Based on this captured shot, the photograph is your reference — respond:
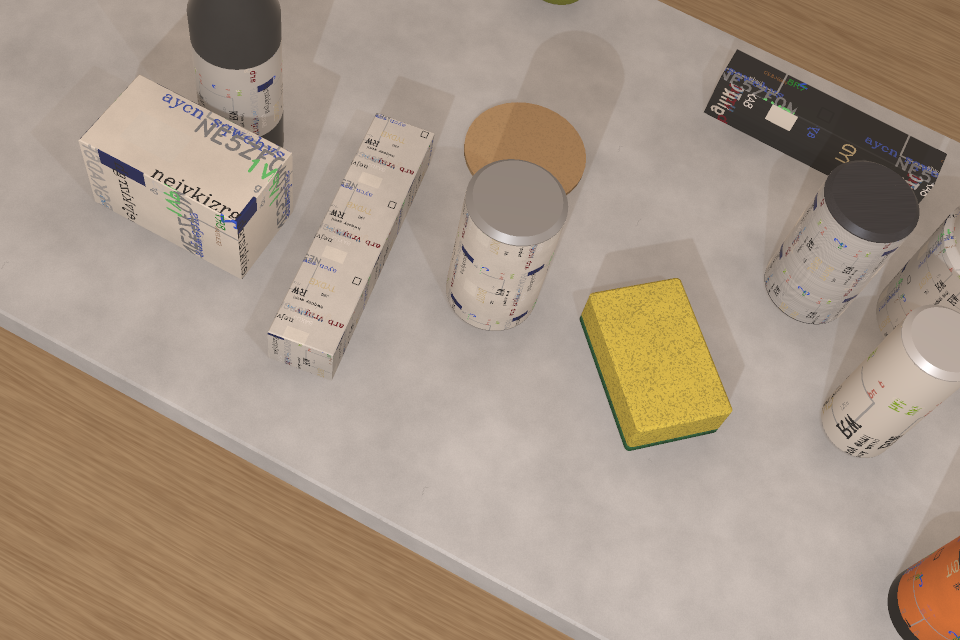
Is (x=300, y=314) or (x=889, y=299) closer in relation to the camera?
(x=300, y=314)

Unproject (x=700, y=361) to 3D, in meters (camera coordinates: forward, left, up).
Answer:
(0.785, -0.151, -0.028)

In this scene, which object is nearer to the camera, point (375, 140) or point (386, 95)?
point (375, 140)

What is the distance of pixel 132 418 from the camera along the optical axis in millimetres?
1601

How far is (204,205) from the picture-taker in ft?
2.452

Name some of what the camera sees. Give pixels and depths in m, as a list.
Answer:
- coaster (526, 141): 0.896 m

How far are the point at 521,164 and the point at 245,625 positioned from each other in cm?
95.9

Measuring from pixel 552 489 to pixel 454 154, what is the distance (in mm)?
277

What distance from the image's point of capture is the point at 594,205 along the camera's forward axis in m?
0.880

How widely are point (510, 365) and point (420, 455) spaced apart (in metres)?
0.094

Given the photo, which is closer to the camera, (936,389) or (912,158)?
(936,389)

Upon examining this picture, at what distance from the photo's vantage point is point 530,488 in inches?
30.04

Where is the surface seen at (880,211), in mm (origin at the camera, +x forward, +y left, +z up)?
(759, -265, 72)

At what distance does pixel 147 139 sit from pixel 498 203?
24.2cm

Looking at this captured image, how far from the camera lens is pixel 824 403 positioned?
818 mm

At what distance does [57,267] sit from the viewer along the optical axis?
793 mm

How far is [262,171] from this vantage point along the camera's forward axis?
766 mm

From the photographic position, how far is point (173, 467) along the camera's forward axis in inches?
62.05
